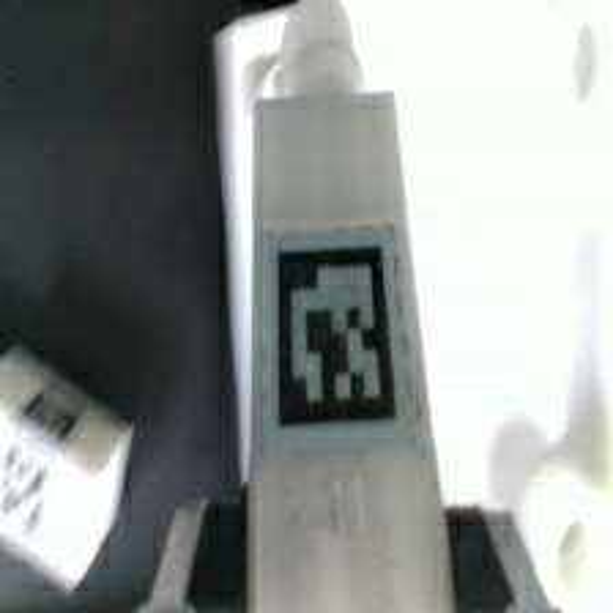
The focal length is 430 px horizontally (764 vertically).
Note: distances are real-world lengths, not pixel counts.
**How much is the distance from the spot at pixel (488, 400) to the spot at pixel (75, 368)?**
20.1 centimetres.

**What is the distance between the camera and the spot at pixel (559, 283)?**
20.0 centimetres.

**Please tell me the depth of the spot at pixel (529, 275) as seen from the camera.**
20.0 centimetres.

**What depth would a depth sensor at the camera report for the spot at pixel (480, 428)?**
20.9 centimetres.

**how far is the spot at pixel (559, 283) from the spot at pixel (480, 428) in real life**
5.2 centimetres.

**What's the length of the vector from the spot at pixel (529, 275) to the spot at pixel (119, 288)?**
19.3 centimetres.

